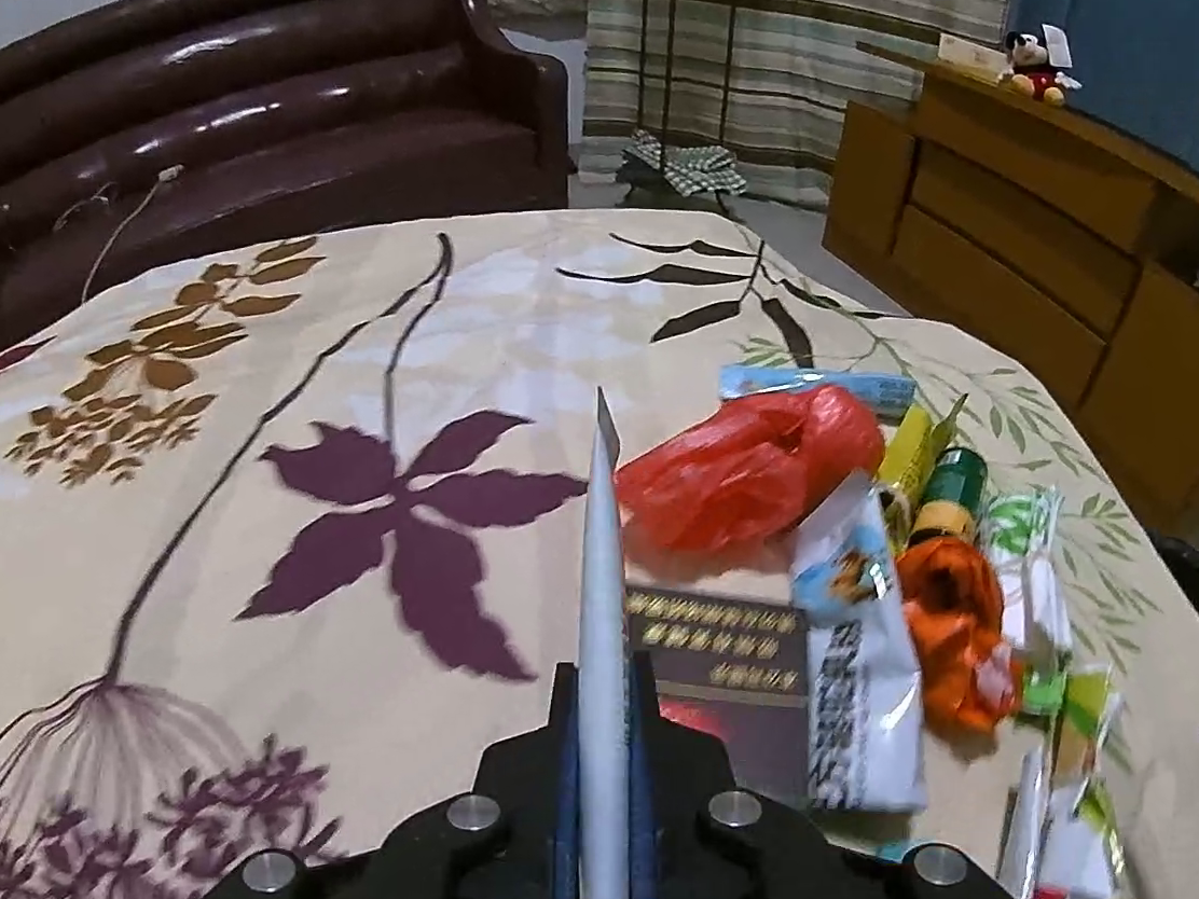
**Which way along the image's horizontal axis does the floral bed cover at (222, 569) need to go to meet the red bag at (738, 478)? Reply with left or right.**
Right

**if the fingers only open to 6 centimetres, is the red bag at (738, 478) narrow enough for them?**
Yes

